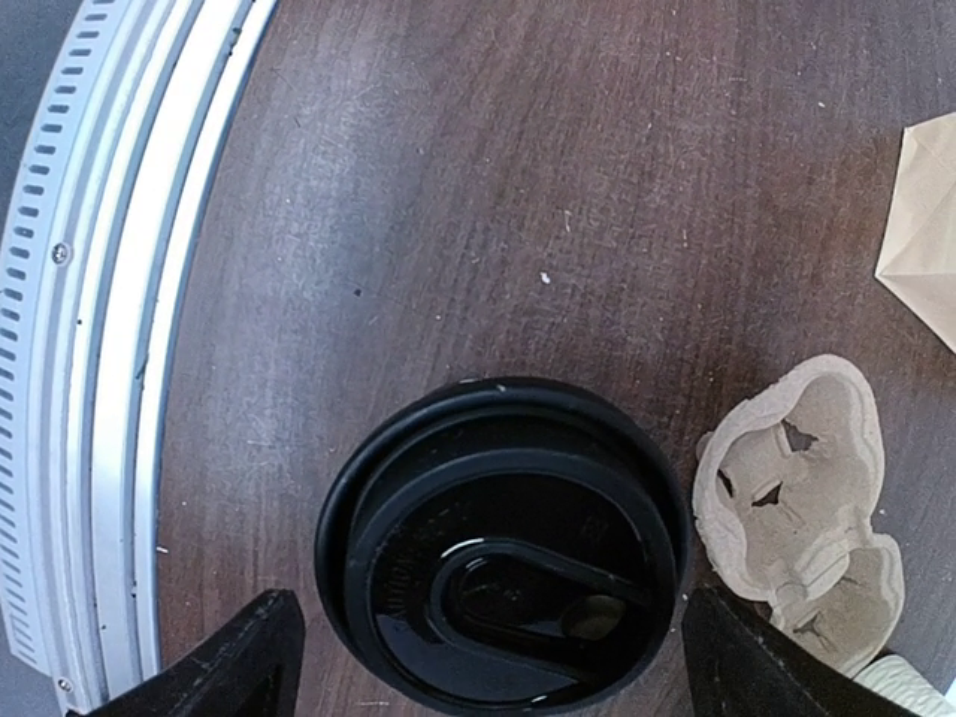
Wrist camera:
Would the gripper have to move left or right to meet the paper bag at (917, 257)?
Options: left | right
right
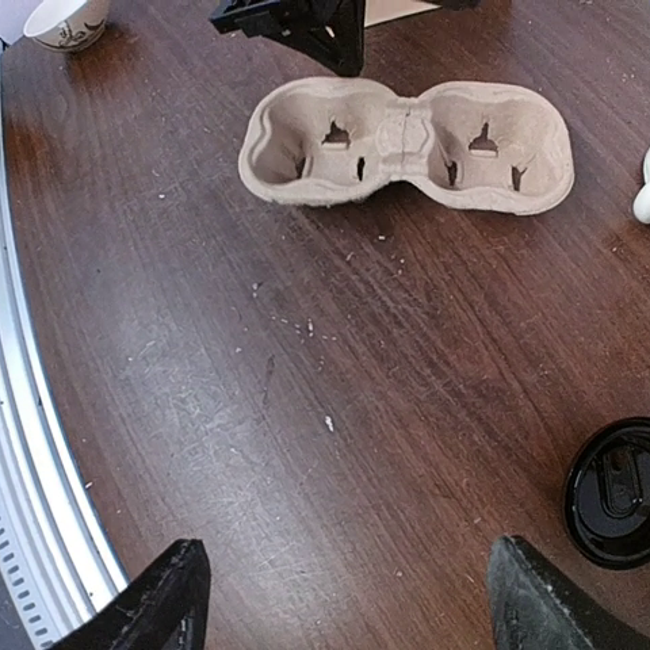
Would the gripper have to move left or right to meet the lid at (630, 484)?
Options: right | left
right
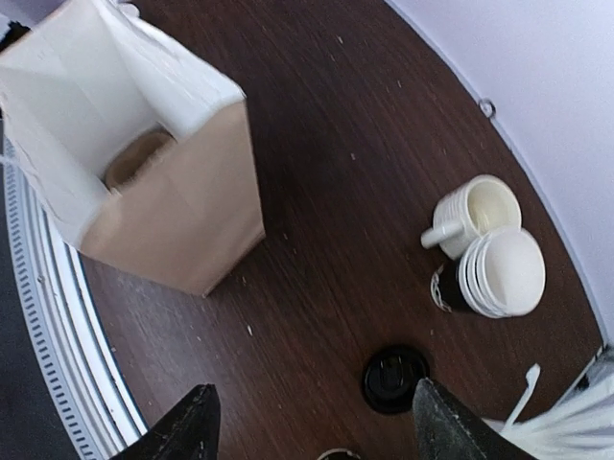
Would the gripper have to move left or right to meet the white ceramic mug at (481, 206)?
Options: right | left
right
